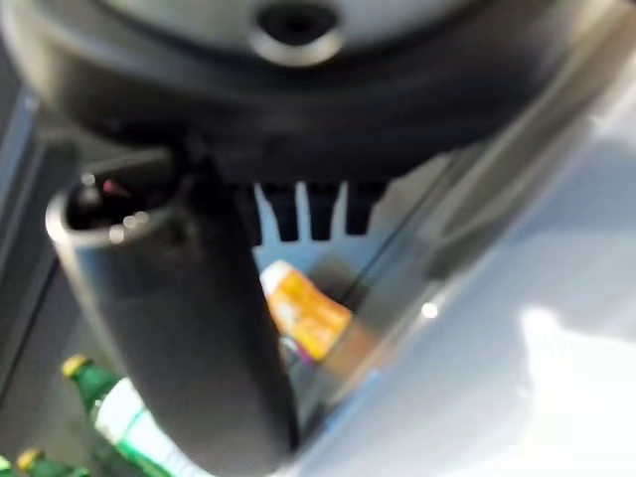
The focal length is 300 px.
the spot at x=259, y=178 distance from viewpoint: 7 cm.
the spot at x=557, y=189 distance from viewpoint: 8 cm.
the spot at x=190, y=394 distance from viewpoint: 6 cm.
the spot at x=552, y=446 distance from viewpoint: 9 cm.
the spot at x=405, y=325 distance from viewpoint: 8 cm.
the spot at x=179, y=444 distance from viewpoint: 7 cm.
